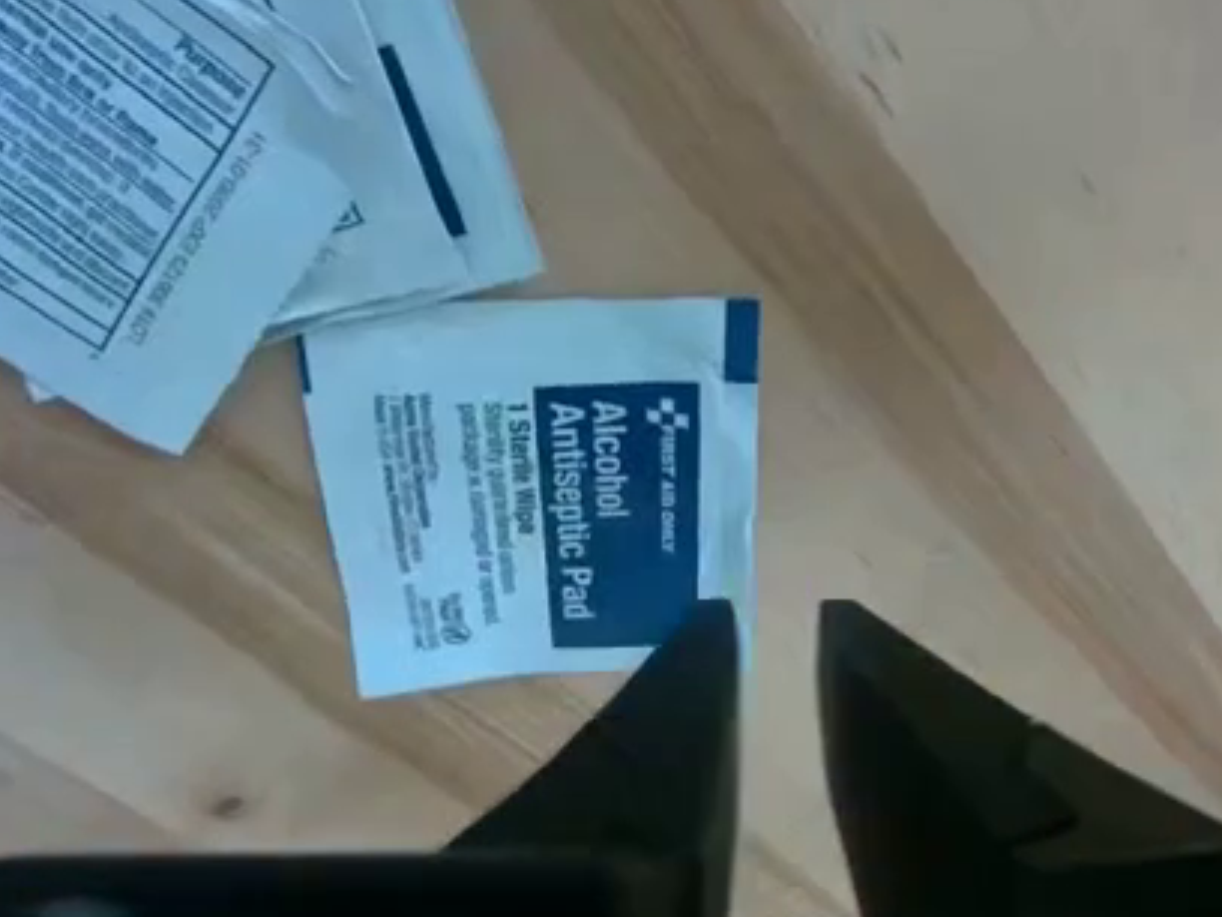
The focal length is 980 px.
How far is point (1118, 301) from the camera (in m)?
0.113
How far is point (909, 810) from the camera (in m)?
0.078
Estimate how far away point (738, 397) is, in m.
0.115
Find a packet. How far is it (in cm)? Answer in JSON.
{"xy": [534, 427], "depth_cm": 11.3}
